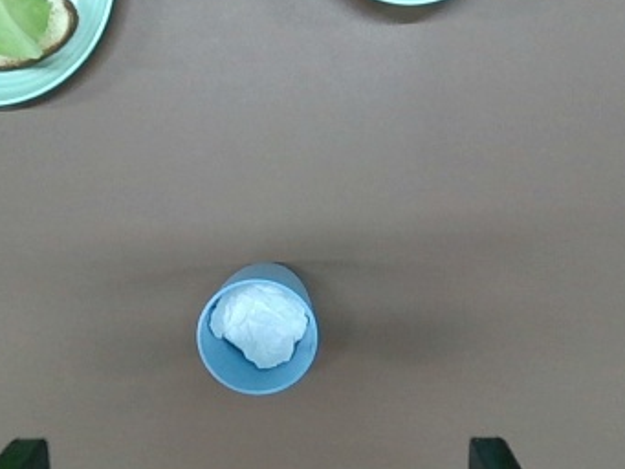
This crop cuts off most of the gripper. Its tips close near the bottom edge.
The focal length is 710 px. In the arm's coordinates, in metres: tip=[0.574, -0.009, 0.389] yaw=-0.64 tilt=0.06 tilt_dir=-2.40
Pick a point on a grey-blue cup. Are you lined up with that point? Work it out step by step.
Grey-blue cup: at (259, 330)
Going straight down, the gripper lands at: (299, 192)
Gap right in the image ≈ -0.029 m
Gap up in the image ≈ -0.087 m
Image right, in the arm's axes = (cos(yaw), sin(yaw)) = (cos(-0.64), sin(-0.64)) = (0.802, -0.597)
Image up, in the arm's axes = (-sin(yaw), cos(yaw)) = (0.597, 0.802)
Move = gap right * image right + gap up * image up = -0.029 * (0.802, -0.597) + (-0.087) * (0.597, 0.802) = (-0.075, -0.052) m
Goal = tip + move = (0.574, -0.009) + (-0.075, -0.052) = (0.499, -0.061) m
Length of the move = sqrt((-0.075)^2 + (-0.052)^2) = 0.091 m
Lined up (within 0.02 m)? 0.091 >= 0.02, so no
